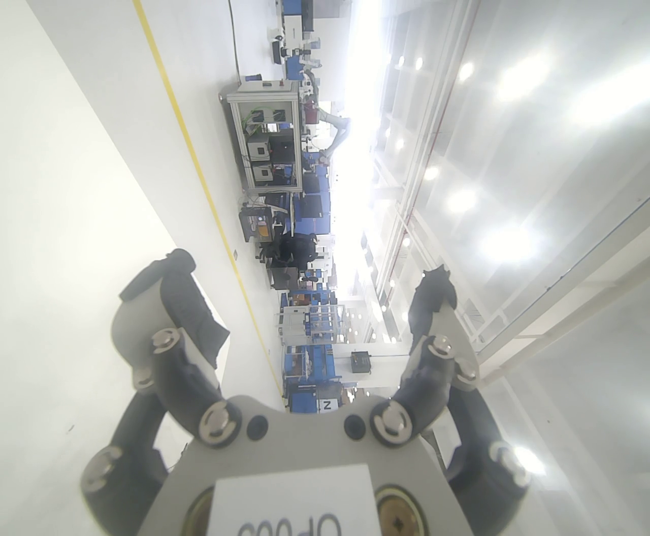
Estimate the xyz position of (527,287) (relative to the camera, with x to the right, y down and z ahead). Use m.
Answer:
(4.149, 0.399, 4.365)

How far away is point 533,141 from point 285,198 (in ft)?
14.25

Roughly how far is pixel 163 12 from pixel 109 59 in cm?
85.6

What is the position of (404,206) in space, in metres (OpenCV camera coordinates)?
(2.758, -1.800, 6.789)

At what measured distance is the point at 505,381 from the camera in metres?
5.25

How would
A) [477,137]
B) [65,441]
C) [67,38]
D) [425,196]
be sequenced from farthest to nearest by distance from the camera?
[425,196], [477,137], [67,38], [65,441]

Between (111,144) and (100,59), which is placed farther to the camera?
(100,59)

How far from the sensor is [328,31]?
14.246ft

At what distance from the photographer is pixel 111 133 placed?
1.21 m

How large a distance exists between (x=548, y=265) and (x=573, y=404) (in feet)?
8.35

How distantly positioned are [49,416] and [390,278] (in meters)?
8.26

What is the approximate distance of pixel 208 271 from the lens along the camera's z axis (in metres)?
2.20

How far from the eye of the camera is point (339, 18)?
4.24 meters

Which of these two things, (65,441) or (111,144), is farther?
(111,144)

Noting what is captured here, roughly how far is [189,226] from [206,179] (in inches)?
23.28

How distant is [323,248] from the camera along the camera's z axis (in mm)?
4797

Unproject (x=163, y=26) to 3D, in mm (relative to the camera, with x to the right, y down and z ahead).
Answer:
(-1084, -1740, 1644)

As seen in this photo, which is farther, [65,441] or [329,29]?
[329,29]

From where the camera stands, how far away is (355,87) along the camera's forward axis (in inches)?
204.30

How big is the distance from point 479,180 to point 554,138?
1324 millimetres

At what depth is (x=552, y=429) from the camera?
436.9 centimetres

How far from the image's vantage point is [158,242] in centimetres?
51.4

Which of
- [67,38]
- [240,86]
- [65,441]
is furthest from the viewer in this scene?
[240,86]
